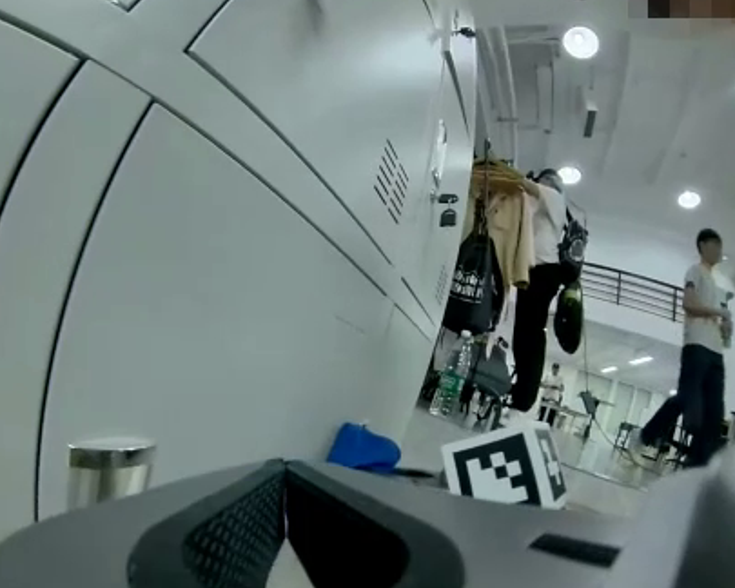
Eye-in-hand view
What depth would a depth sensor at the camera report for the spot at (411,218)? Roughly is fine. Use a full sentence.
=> Relative to the camera, the spot at (411,218) sits at a depth of 34cm.
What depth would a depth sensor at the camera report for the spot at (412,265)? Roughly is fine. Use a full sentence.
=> Relative to the camera, the spot at (412,265) sits at a depth of 37cm.
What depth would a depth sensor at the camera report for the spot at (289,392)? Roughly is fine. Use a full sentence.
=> Relative to the camera, the spot at (289,392) sits at a depth of 18cm.
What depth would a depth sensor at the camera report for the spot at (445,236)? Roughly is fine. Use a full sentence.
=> Relative to the camera, the spot at (445,236) sits at a depth of 52cm.
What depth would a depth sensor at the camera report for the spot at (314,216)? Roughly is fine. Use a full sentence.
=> Relative to the camera, the spot at (314,216) sits at a depth of 18cm.
